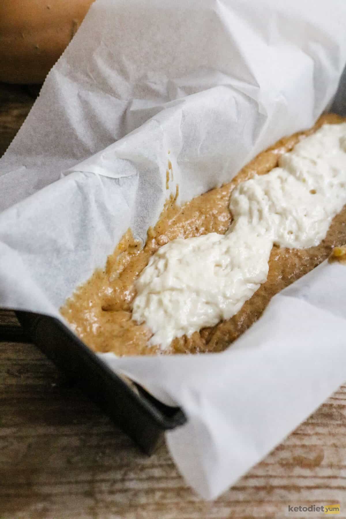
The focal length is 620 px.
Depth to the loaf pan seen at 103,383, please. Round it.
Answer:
around 34 centimetres
